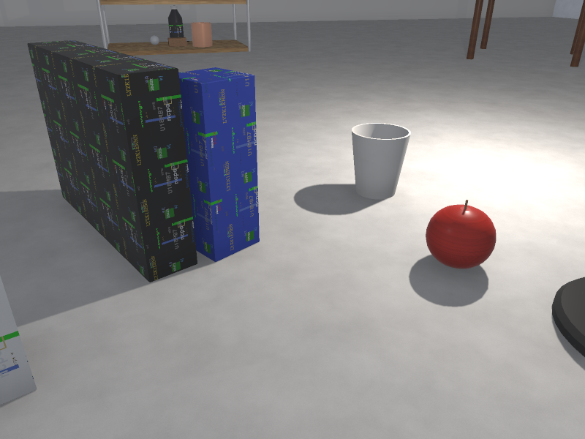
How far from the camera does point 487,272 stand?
0.523 meters

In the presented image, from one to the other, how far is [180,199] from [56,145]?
25.9 cm

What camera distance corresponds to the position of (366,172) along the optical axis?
0.678m

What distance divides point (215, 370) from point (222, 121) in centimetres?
24.1

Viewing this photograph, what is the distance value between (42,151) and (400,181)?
0.650m

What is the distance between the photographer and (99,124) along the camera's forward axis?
0.478 metres

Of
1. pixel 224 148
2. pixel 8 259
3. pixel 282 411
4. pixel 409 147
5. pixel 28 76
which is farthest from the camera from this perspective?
pixel 28 76

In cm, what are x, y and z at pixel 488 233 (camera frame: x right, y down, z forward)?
(20.4, 1.4, 49.5)

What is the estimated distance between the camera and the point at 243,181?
0.529 metres

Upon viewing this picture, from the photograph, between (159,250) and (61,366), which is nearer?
(61,366)

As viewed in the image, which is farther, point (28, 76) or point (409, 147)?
point (28, 76)

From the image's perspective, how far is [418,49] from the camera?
2.215 metres

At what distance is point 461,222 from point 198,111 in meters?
0.292

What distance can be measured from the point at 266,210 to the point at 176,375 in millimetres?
315

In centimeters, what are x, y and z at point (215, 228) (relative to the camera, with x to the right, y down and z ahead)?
(-8.5, 1.0, 52.0)

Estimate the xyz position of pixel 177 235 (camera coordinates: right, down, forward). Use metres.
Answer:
(-0.122, 0.017, 0.503)

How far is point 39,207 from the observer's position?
0.665 metres

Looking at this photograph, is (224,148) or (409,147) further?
(409,147)

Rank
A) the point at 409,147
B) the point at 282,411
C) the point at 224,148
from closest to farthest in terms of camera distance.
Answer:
the point at 282,411 → the point at 224,148 → the point at 409,147

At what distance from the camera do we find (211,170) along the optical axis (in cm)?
49.0

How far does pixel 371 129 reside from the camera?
717mm

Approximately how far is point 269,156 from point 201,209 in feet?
1.187

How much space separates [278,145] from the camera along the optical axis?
921 mm
